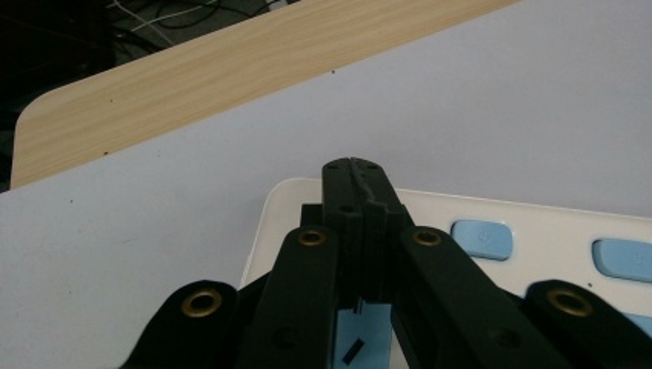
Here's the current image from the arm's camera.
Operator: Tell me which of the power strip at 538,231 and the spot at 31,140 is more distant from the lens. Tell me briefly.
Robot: The farther one is the spot at 31,140.
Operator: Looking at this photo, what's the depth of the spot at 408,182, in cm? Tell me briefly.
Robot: It's about 15.0 centimetres away.
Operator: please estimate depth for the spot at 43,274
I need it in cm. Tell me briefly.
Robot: Looks like 14.8 centimetres.
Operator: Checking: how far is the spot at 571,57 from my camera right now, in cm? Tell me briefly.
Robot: 17.2 centimetres.
